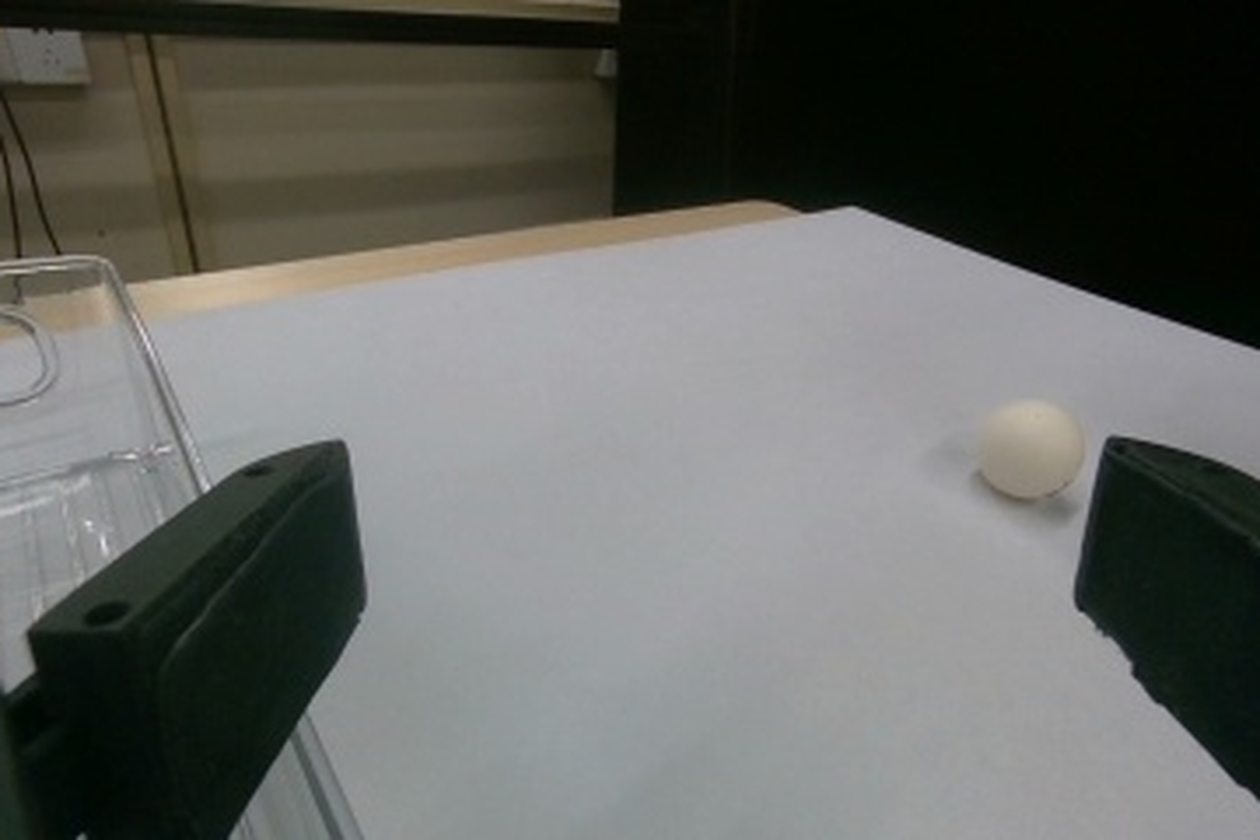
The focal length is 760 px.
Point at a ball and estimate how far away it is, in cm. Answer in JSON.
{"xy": [1027, 449], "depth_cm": 28.8}
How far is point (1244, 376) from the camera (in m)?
0.440
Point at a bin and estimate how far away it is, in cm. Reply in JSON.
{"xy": [5, 456], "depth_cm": 25.1}
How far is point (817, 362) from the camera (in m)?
0.397
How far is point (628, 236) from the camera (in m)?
0.600
